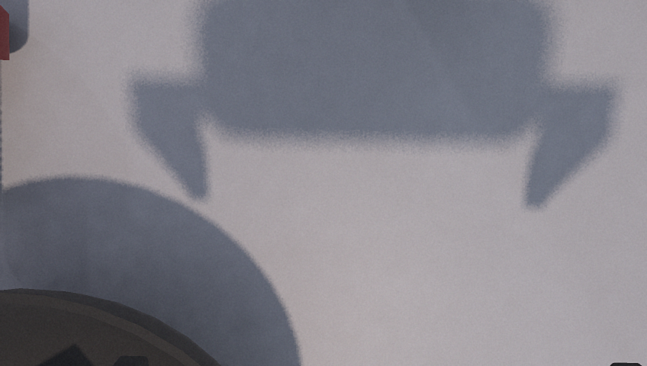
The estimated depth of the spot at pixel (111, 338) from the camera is 167 millimetres.
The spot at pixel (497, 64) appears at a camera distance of 147 millimetres.
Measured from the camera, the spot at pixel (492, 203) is 156 millimetres away.
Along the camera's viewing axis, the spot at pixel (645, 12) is 142 millimetres out.
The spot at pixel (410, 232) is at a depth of 159 millimetres.
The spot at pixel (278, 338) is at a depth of 170 millimetres.
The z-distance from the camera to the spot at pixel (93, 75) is 153 millimetres.
